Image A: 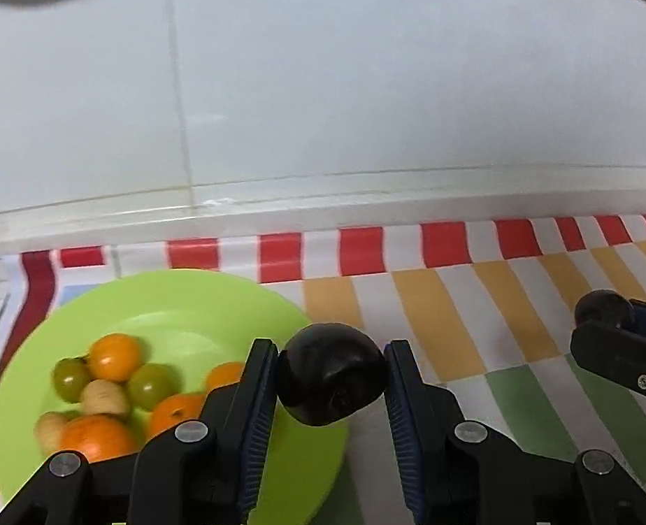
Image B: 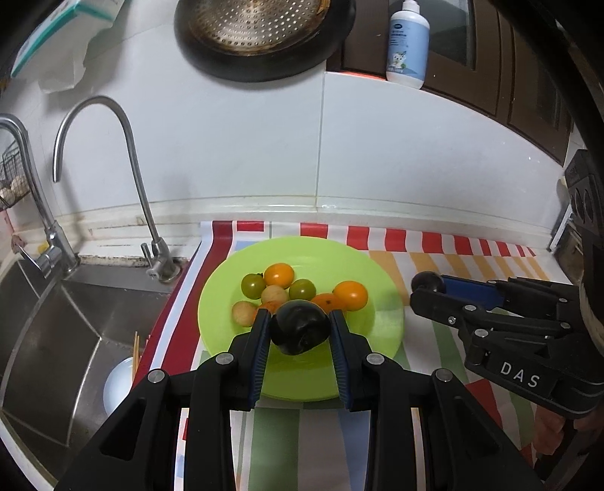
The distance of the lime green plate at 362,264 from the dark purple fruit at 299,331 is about 8.0 inches.
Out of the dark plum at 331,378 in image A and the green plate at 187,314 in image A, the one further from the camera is the green plate.
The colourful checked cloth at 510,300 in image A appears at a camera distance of 12.3 inches.
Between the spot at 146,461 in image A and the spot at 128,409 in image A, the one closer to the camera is the spot at 146,461 in image A.
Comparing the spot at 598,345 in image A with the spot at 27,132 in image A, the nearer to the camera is the spot at 598,345 in image A.
